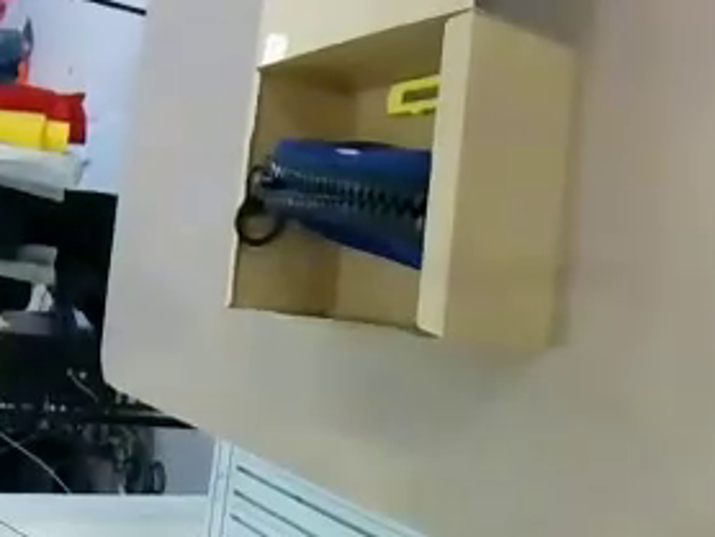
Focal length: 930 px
how much deeper in the frame is the surface at x=3, y=381 than the surface at x=291, y=314
Approx. 1.903 metres.

How far from the camera would you say the surface at x=327, y=217 is?
Approx. 0.569 metres.

the depth at the surface at x=142, y=327?
Approx. 1.013 metres.

